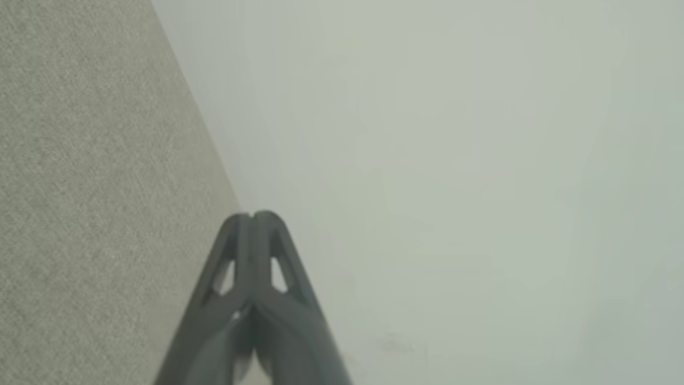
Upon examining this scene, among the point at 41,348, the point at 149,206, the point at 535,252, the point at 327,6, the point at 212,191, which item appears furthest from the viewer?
the point at 535,252

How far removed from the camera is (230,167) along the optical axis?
71.1 cm

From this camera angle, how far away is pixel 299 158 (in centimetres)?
71.1

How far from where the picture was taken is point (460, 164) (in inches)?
28.75

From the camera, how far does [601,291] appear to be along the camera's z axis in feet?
2.894

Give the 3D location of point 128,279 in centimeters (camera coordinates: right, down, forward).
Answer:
(-11.5, 4.6, 25.7)

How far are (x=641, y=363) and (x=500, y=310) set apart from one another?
282mm

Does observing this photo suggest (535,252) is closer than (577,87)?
No

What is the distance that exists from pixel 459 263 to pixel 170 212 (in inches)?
23.91

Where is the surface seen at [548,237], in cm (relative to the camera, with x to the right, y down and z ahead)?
(31.3, 6.8, 81.2)

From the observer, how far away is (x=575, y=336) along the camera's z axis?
0.948 meters

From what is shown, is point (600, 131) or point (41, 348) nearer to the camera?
point (41, 348)

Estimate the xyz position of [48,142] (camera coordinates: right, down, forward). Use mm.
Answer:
(-135, -23, 214)

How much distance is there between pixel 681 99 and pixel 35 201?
0.752 m

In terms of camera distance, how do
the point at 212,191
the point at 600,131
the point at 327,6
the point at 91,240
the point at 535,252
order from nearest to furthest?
the point at 91,240
the point at 212,191
the point at 327,6
the point at 600,131
the point at 535,252

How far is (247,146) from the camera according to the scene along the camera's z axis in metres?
0.695

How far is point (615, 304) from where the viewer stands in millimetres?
902

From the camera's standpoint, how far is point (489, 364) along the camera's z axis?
99.2cm

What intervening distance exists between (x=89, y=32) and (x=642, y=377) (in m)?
1.052

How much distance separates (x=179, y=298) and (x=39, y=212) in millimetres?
127

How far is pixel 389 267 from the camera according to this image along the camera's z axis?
83.8 cm

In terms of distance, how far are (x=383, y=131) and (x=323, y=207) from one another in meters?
0.152
